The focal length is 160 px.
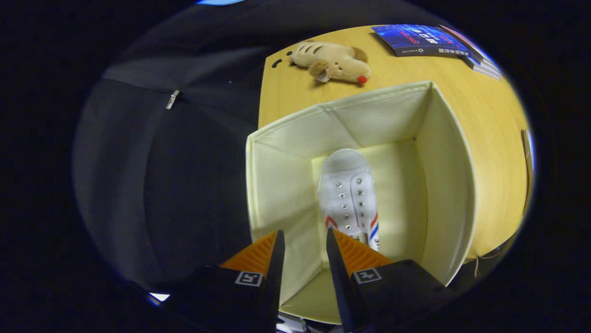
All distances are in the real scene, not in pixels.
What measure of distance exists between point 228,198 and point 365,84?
0.731m

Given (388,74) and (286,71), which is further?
(286,71)

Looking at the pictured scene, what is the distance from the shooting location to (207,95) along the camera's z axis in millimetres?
656

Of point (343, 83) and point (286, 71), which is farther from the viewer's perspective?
point (286, 71)

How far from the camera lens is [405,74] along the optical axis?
22.4cm

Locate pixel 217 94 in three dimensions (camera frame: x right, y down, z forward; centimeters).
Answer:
(-41.3, -42.7, 68.0)

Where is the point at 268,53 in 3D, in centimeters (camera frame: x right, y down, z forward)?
(-13.4, -59.6, 54.3)

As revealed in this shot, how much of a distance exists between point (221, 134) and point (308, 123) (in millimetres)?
712

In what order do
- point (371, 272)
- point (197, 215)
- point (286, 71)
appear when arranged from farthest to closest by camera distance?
point (197, 215) → point (286, 71) → point (371, 272)

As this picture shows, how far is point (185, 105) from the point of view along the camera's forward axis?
1.969 feet

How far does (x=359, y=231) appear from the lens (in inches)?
8.25

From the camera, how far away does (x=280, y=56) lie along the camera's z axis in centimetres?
47.0

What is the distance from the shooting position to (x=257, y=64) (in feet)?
2.000

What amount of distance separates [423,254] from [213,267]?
314mm

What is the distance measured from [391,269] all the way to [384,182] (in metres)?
0.204

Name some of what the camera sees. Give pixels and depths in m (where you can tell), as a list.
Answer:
- tan plush toy [332,61]: 0.259 m
- white lace-up shoe [347,188]
- open cream fabric storage box [446,182]
- wooden table [495,134]

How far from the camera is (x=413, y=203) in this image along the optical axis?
20.2cm

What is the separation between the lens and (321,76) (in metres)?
0.275
